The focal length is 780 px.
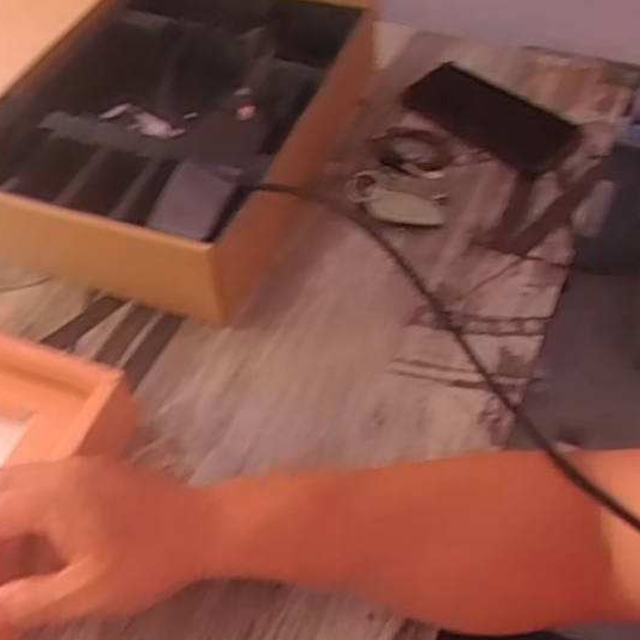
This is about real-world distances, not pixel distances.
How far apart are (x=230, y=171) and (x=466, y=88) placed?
290 millimetres

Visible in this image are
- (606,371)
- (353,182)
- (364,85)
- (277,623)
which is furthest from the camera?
(606,371)

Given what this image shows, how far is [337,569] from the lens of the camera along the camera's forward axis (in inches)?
16.34

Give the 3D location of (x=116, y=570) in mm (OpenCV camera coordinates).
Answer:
(-103, 127, 393)

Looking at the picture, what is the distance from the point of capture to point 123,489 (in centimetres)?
40.5

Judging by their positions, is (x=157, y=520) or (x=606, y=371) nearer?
(x=157, y=520)

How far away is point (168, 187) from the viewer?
59.1cm

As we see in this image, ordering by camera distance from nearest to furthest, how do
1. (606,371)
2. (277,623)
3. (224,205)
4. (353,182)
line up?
(277,623) < (224,205) < (353,182) < (606,371)

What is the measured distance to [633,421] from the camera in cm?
132.3

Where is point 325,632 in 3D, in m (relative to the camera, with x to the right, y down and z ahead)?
(0.003, 0.182, 0.457)

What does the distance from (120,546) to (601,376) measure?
1164 millimetres

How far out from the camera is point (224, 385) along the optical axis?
56.0 centimetres

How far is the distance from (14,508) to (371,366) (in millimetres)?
267

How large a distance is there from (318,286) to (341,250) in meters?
0.04

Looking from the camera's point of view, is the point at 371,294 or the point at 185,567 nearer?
the point at 185,567

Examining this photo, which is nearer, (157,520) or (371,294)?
(157,520)

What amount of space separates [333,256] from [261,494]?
253 mm

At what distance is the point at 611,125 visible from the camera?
28.74 inches

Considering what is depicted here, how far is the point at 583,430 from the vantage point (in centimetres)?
131.7

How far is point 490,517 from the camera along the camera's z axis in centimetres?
42.2

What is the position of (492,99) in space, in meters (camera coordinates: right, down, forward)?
(0.166, -0.212, 0.750)

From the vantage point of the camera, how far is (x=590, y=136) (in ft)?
2.37

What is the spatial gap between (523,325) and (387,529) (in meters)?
0.23
